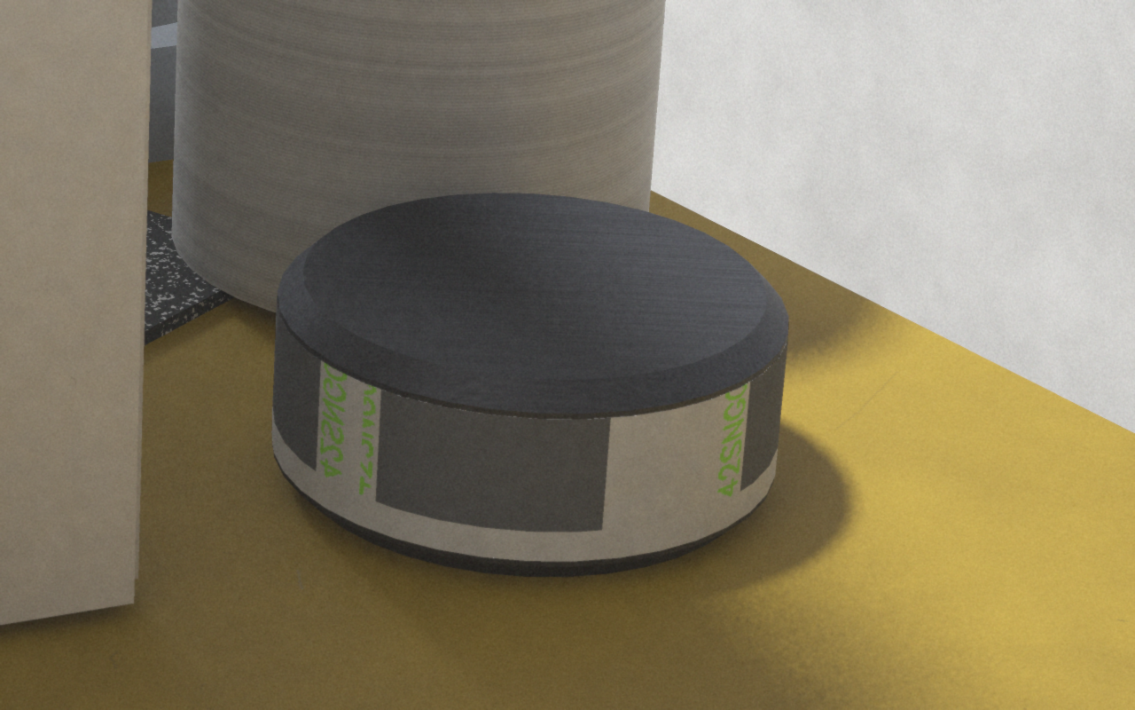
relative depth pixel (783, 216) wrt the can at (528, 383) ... 57.7 centimeters
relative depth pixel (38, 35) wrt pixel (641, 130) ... -15.8 centimeters
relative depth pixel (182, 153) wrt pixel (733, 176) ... -48.3 centimeters
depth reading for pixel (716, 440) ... 64.2 centimeters
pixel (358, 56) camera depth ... 69.8 centimeters
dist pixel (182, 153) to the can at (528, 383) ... 13.3 centimeters
